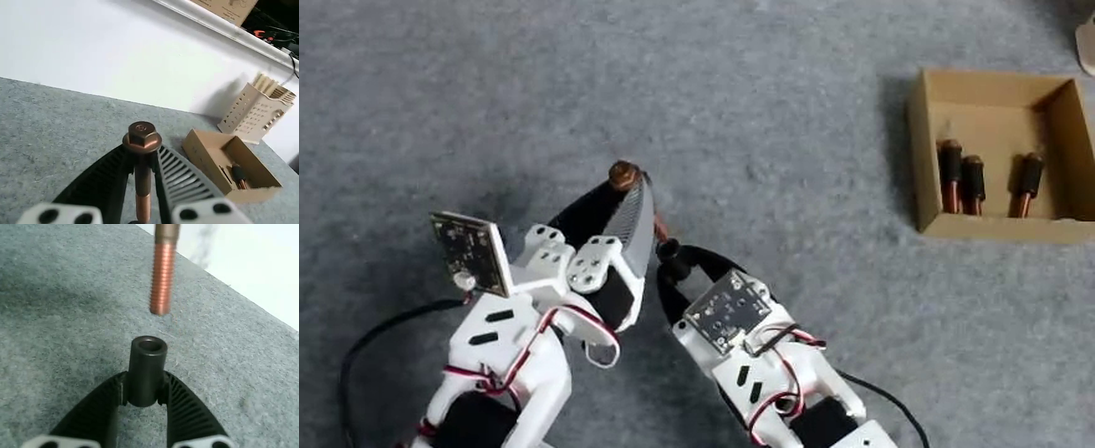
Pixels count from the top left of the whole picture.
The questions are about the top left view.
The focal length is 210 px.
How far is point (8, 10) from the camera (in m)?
0.358
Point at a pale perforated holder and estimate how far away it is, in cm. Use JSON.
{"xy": [254, 112], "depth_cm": 59.2}
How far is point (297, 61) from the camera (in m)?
0.648
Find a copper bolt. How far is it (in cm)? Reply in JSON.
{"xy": [142, 154], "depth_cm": 11.4}
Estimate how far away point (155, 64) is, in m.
0.516
